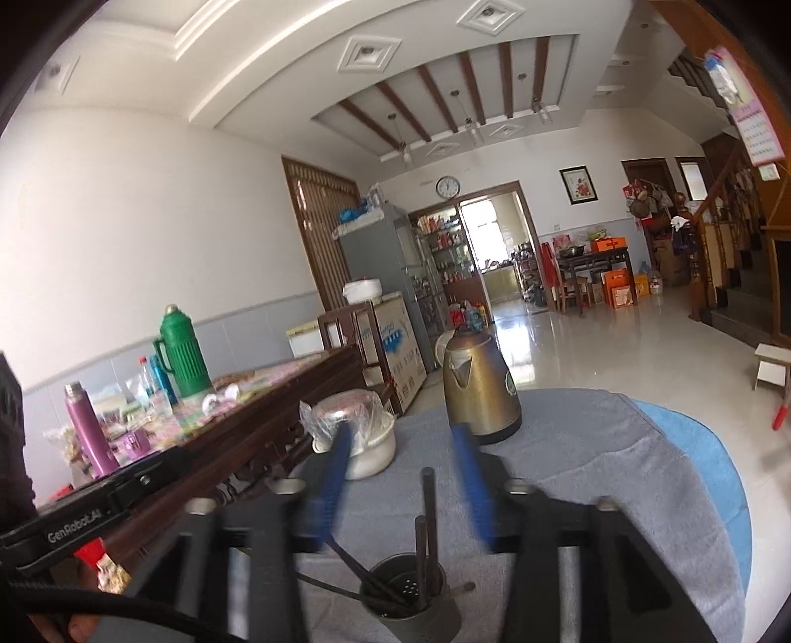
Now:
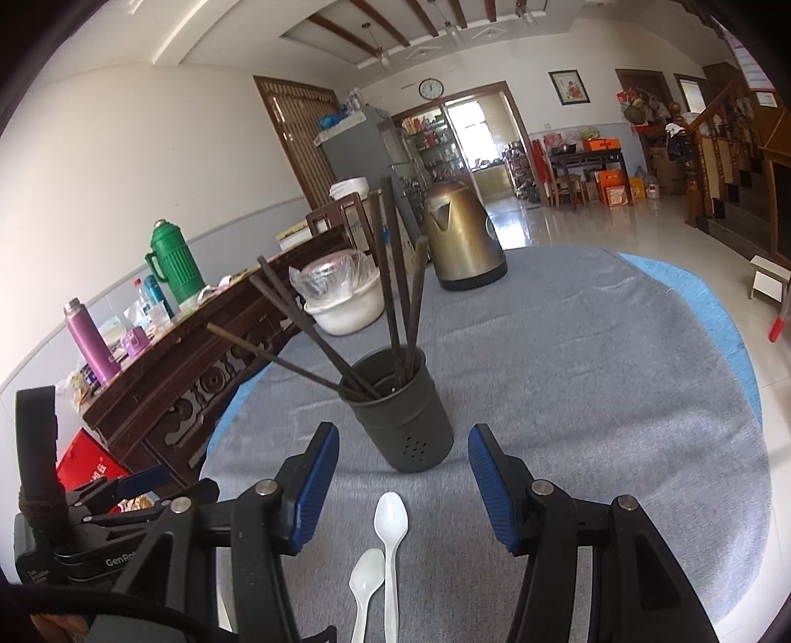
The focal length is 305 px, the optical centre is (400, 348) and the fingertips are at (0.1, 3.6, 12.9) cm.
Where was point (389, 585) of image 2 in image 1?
out of view
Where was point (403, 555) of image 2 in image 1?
out of view
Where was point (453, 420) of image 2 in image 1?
[463, 606]
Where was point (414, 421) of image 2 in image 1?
[430, 625]
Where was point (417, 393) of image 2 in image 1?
[437, 609]
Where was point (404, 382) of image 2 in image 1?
[426, 606]
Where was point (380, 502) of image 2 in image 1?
out of view
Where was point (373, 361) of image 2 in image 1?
[391, 564]
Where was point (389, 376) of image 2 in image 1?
[405, 573]
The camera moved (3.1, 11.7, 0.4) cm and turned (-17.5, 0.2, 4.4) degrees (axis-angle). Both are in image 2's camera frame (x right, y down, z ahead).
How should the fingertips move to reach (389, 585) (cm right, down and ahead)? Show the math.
Match in image 1: out of view, so can't triangulate
Depth by eye ≈ 17.6 cm
Right of the camera ≈ -0.8 cm
Down from the camera ≈ 17.6 cm
From the fingertips = (right, down, depth) - fingertips = (-0.8, 17.6, 17.6) - (0.1, 3.6, 12.9) = (-0.9, 14.0, 4.7) cm
Would the fingertips close on that exact spot? no
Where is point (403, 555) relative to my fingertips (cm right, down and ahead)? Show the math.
Match in image 1: out of view, so can't triangulate
Depth by eye ≈ 20.4 cm
Right of the camera ≈ 0.2 cm
Down from the camera ≈ 16.7 cm
From the fingertips = (right, down, depth) - fingertips = (0.2, 16.7, 20.4) - (0.1, 3.6, 12.9) = (0.1, 13.1, 7.5) cm
Would the fingertips close on that exact spot? no
